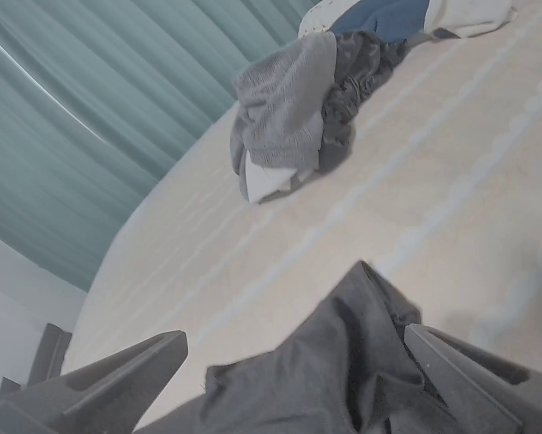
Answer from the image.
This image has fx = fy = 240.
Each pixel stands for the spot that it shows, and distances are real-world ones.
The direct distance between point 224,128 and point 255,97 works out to 0.638 m.
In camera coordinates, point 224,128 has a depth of 0.869 m.
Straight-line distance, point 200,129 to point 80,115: 0.819 m.
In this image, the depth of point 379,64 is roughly 0.285 m.
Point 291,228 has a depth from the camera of 0.254 m.
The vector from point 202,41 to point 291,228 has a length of 1.434 m.
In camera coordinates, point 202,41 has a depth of 1.170 m.
